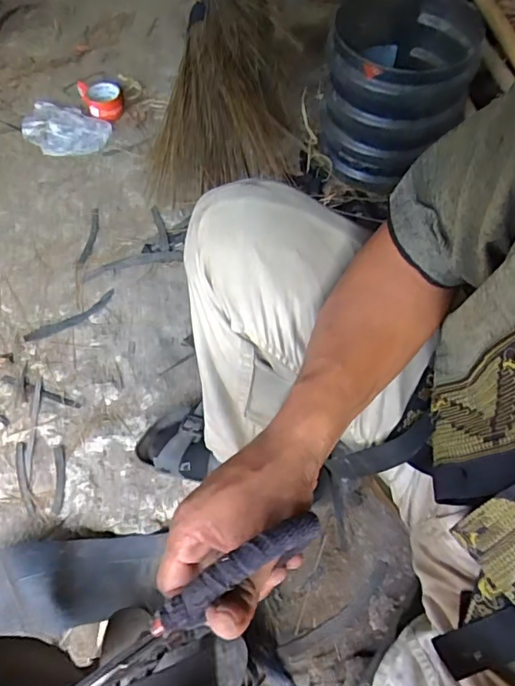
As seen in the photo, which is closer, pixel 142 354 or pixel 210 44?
pixel 142 354

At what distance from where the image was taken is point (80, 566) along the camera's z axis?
69.6cm

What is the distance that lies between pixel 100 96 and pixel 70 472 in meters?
0.874

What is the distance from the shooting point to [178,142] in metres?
1.039

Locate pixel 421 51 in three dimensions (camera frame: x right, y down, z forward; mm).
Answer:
(316, -561, 1002)

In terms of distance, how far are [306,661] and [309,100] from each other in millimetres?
1125

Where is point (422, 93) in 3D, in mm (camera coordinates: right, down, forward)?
(274, -414, 865)

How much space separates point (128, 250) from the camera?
100.2cm

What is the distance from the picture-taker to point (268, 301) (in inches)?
17.03

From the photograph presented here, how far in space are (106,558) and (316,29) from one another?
1.107 m

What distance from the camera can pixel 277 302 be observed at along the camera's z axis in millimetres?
433

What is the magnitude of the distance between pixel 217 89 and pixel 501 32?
23.10 inches

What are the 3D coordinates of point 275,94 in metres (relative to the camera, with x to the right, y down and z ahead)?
(0.039, -0.537, 1.123)

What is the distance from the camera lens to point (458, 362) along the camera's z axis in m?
0.397

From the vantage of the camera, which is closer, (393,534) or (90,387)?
(393,534)

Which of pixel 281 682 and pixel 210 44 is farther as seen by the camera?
pixel 210 44

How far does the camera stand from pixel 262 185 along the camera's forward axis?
436 millimetres

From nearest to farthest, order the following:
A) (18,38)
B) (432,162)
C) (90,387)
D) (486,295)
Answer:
(486,295) < (432,162) < (90,387) < (18,38)

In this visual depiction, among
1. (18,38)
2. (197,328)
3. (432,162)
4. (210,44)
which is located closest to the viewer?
(432,162)

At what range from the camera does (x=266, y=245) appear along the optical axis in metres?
0.419

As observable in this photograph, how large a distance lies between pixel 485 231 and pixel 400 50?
901mm

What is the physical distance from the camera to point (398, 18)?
0.992m

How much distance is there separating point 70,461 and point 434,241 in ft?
2.046
